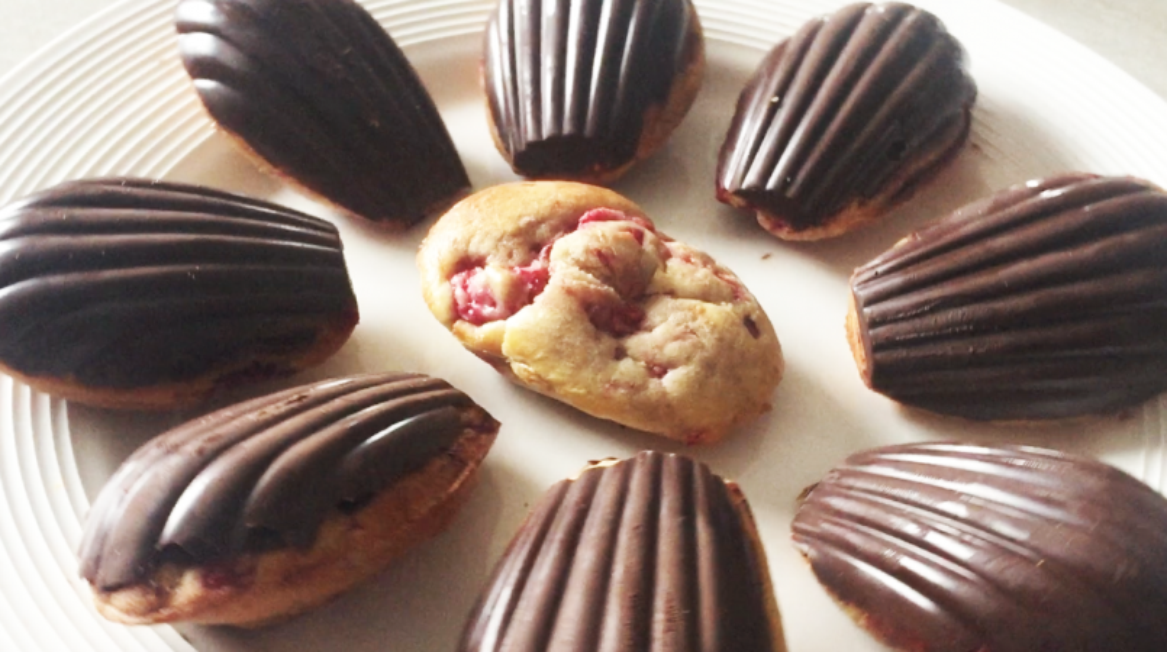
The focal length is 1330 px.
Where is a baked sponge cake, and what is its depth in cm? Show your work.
Pixel: (280, 500)
Edge pixels: (83, 575), (492, 419)
Size in pixels = √((492 − 83)² + (575 − 419)²) = 438 px
True size ≈ 7.0 cm
Depth = focal length × true size / size in pixels = 1330 × 7.0 / 438 = 21.3 cm
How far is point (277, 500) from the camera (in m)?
0.207
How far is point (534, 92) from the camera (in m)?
0.288
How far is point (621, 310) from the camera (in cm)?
25.3
